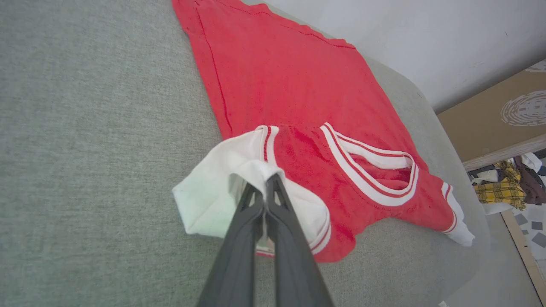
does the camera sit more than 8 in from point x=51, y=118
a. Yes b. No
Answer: b. No
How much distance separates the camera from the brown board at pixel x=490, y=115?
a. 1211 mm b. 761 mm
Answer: b. 761 mm
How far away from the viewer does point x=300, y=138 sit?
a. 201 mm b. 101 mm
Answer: a. 201 mm
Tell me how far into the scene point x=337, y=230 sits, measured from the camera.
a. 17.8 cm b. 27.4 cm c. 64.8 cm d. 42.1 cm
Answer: a. 17.8 cm
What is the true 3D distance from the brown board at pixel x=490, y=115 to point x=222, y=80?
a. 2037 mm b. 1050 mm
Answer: b. 1050 mm
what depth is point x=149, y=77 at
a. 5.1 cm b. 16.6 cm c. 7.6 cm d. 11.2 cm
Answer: b. 16.6 cm
